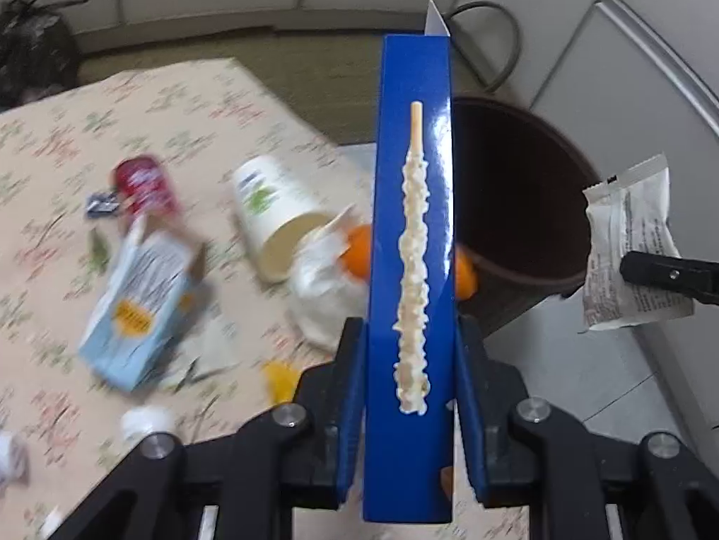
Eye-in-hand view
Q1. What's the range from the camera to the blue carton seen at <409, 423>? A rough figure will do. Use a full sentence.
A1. The blue carton seen at <409, 423> has a depth from the camera of 10 cm.

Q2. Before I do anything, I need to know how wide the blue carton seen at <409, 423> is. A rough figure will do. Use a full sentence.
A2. The real-world width of the blue carton seen at <409, 423> is close to 2 cm.

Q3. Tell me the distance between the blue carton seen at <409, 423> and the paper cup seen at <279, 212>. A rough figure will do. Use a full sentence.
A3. Going straight from the blue carton seen at <409, 423> to the paper cup seen at <279, 212> covers 22 cm.

